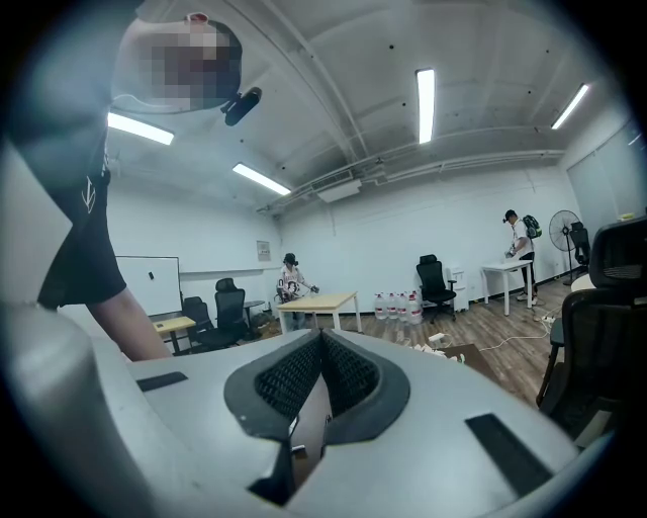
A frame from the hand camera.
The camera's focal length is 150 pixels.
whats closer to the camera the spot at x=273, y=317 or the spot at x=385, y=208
the spot at x=385, y=208
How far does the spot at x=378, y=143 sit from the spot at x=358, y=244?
approximately 2.34 meters
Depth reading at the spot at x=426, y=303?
approximately 2.78 meters
